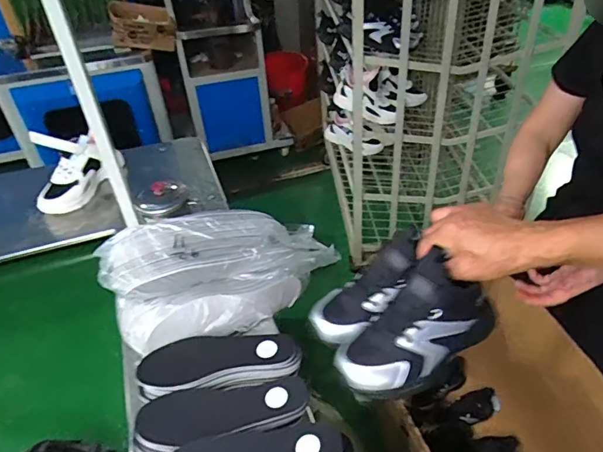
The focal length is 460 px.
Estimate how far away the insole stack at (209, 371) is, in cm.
66.6
